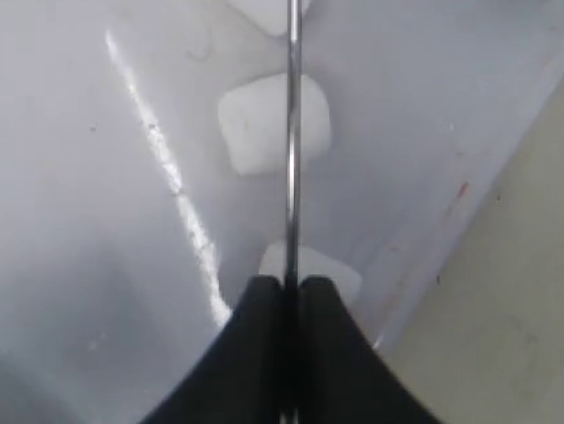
Q: Work out how far the point at 207,301 is from the camera's viewpoint. I need it in cm. Say it as you would aloud.
A: seventeen centimetres
Q: Work out how far the point at 36,124 is from the camera's viewpoint. I need it in cm. Say it as you would aloud.
A: fifteen centimetres
Q: Work out how far the point at 492,227 is from the camera's viewpoint. I need it in cm. Say it as you would aloud.
A: twenty-two centimetres
